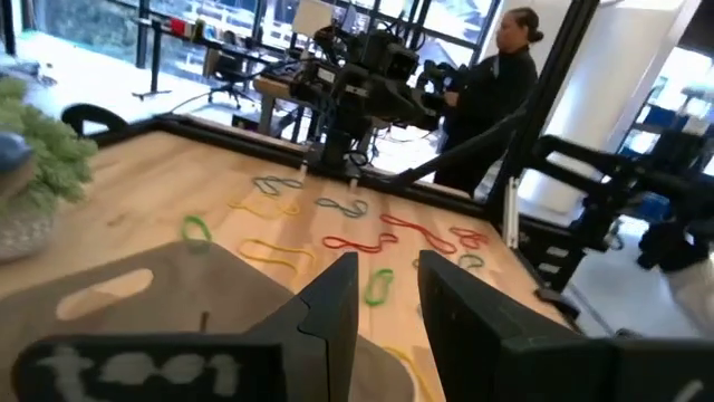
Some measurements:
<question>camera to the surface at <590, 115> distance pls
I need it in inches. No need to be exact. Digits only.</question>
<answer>143</answer>
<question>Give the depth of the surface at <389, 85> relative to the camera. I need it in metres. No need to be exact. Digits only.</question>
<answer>0.55</answer>
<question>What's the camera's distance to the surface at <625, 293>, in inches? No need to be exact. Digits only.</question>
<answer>110</answer>
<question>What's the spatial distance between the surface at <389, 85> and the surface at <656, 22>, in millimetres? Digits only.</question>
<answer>4094</answer>
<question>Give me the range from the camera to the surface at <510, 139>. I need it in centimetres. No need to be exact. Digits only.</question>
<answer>74</answer>
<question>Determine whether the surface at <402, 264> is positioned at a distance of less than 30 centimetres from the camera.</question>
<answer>No.</answer>
